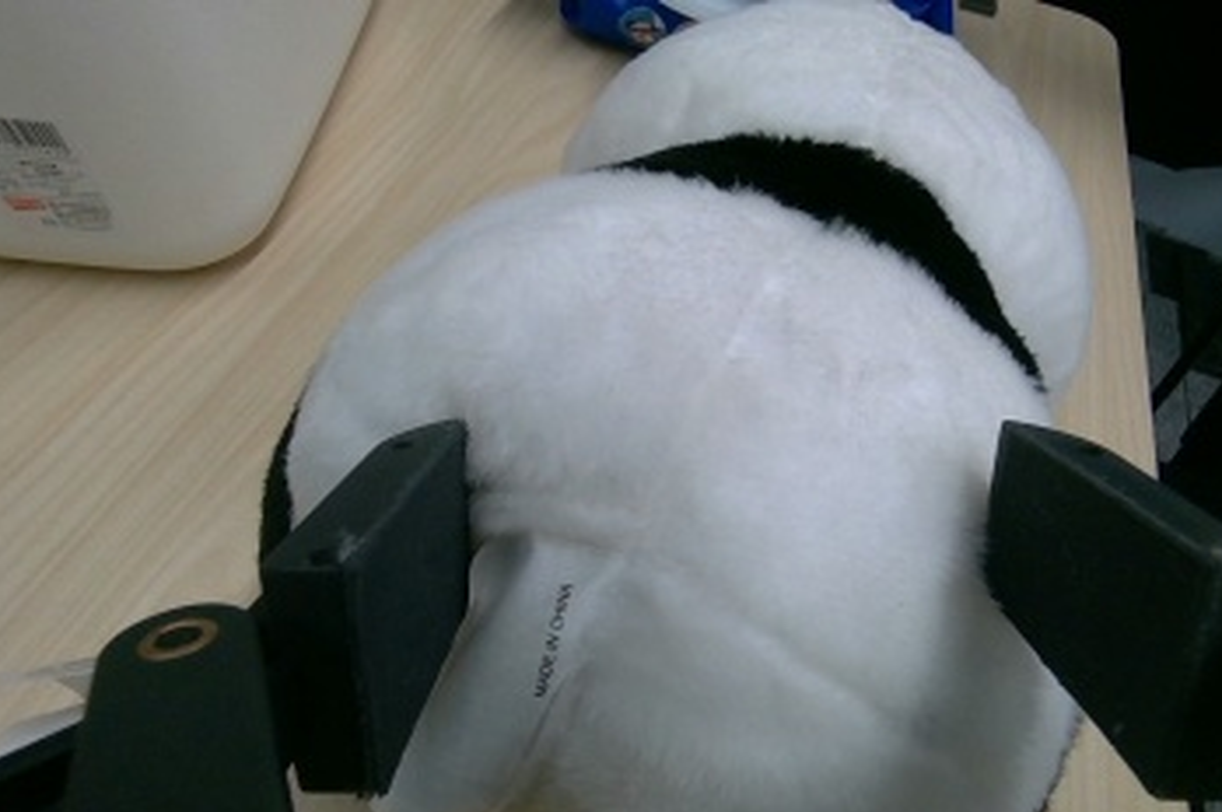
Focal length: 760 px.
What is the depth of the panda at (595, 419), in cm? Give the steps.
Physical size: about 11.0 cm
Edges: (295, 419), (1048, 419)
Size in the image = 1048 - 295 = 753 px
Distance from the camera = focal length * physical size / size in the image = 760 * 11.0 / 753 = 11.1 cm
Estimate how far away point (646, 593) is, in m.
0.087
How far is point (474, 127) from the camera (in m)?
0.306
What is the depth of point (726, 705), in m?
0.085
